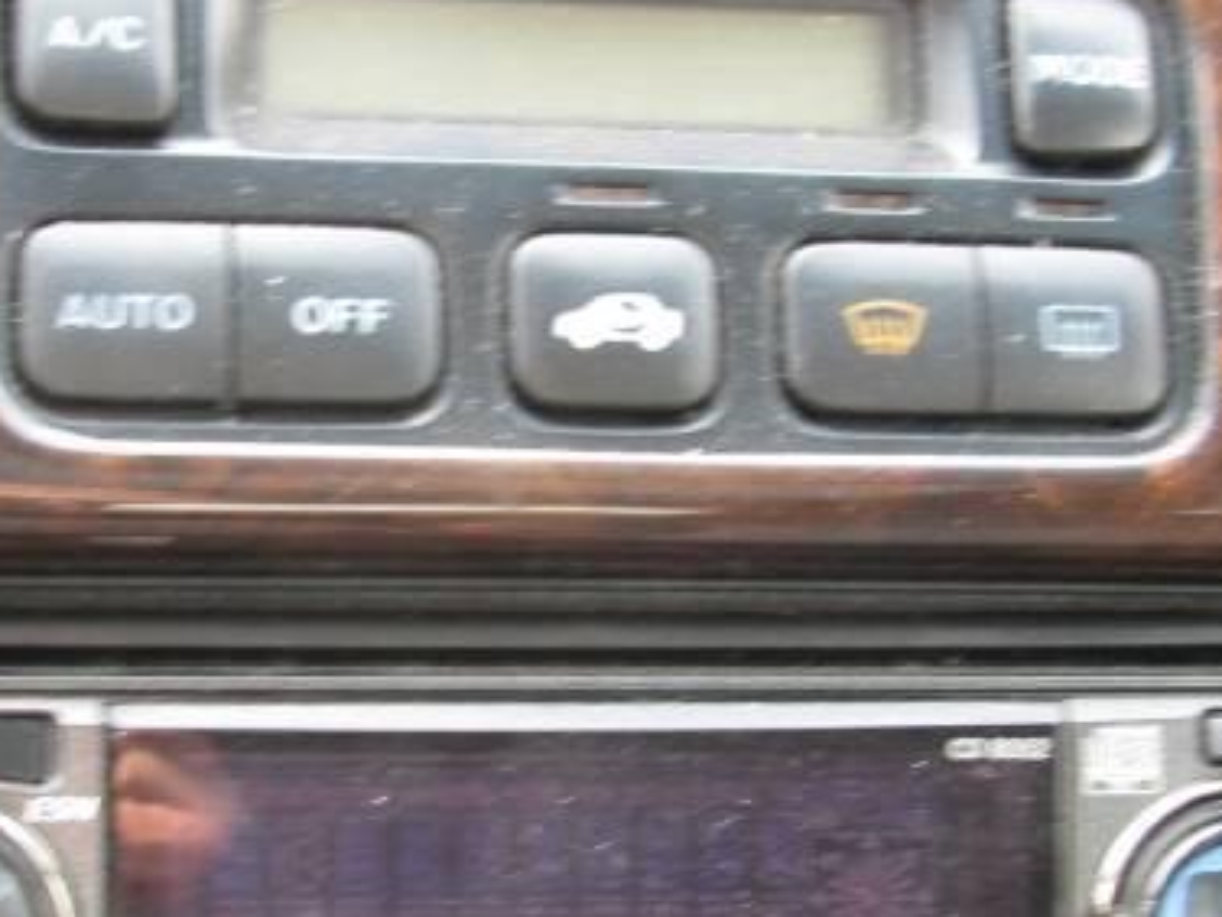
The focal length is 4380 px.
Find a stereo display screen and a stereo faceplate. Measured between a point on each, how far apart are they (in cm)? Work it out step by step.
Stereo display screen: at (576, 895), depth ≈ 44.4 cm
Stereo faceplate: at (541, 905), depth ≈ 44.4 cm
Offset across the image ≈ 0.4 cm
Depth offset = 44.4 - 44.4 = 0.0 cm
Straight-line distance = √(offset across the image² + depth offset²) = √(0.4² + 0.0²) = 0.4 cm
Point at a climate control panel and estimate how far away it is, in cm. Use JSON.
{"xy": [589, 186], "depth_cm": 44.0}
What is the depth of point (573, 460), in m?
0.436
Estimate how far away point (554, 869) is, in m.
0.444
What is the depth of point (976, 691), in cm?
45.8
